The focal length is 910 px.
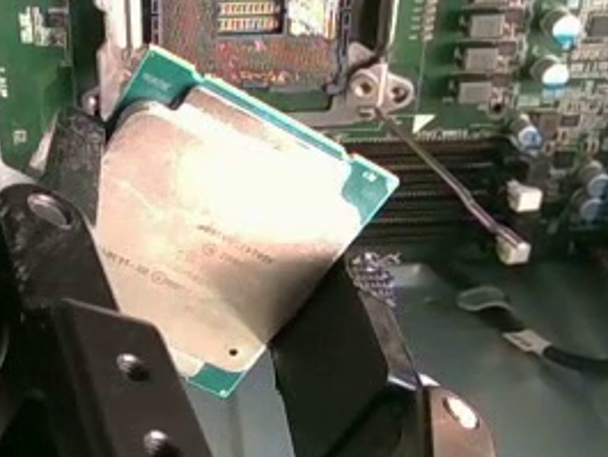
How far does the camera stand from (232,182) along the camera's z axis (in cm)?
14.2

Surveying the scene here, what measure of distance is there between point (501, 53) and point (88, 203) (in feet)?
0.648

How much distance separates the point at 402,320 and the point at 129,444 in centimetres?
24.0

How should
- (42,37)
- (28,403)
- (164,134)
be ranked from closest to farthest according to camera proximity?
(28,403) < (164,134) < (42,37)

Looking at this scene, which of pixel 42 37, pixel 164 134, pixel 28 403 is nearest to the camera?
pixel 28 403

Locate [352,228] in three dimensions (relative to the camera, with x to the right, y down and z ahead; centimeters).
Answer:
(0.7, 0.0, 14.9)

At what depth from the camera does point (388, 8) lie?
28.0 cm

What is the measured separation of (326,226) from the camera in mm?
148

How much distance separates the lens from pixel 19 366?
0.308 feet

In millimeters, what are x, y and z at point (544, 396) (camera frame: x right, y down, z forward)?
(70, 50, 283)

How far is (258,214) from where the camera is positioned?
0.145 m

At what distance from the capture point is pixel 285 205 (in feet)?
0.475

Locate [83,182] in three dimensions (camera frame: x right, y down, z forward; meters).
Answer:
(-0.032, -0.007, 0.128)

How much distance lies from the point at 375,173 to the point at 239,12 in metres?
0.142

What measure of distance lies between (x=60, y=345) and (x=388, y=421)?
2.12 inches

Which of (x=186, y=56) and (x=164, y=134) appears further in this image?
(x=186, y=56)

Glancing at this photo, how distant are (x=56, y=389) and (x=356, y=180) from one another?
0.073 m

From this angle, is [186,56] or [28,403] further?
[186,56]

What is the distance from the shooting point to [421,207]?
32.0cm

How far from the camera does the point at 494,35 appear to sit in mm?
286

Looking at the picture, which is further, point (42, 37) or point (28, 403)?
point (42, 37)

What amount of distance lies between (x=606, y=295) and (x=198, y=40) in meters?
0.161

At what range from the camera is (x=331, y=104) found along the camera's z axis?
11.58 inches
